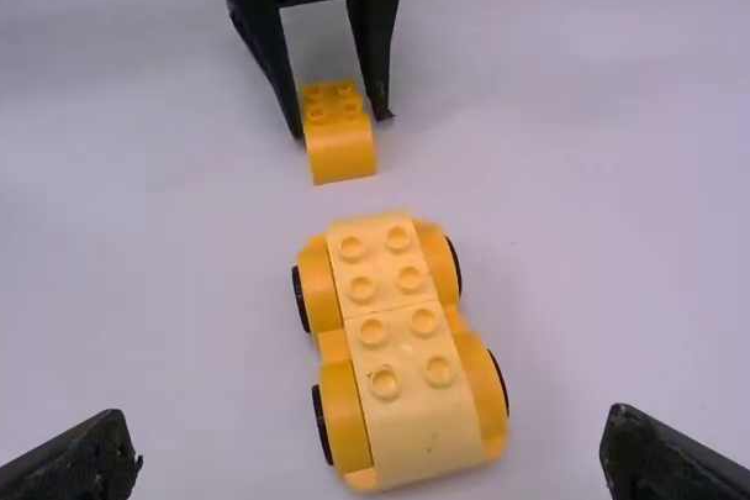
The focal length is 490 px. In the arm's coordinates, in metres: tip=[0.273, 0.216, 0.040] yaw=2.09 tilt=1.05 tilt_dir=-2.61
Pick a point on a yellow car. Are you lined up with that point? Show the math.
Yellow car: at (394, 352)
Going straight down, the gripper lands at: (374, 486)
Offset right in the picture ≈ 0.007 m
Offset up in the picture ≈ 0.034 m
Picture right, in the arm's axes = (cos(yaw), sin(yaw)) = (cos(2.09), sin(2.09)) = (-0.496, 0.868)
Picture up, in the arm's axes = (-sin(yaw), cos(yaw)) = (-0.868, -0.496)
Move = offset right × picture right + offset up × picture up = 0.007 × (-0.496, 0.868) + 0.034 × (-0.868, -0.496) = (-0.033, -0.011) m
Target = tip + move = (0.273, 0.216) + (-0.033, -0.011) = (0.240, 0.205) m
Length of the move = √((-0.033)² + (-0.011)²) = 0.035 m
Lined up (within 0.02 m)? 0.035 ≥ 0.02, so no
